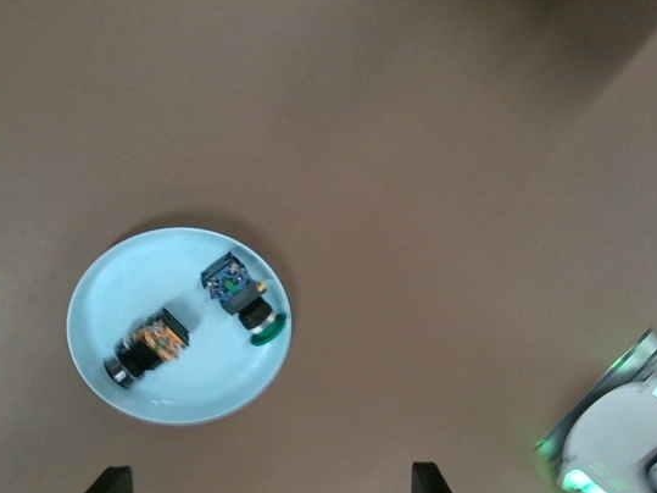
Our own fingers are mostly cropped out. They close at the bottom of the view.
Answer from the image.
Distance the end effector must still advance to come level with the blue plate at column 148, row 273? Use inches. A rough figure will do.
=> About 9 in
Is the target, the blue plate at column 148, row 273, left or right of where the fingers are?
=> Left
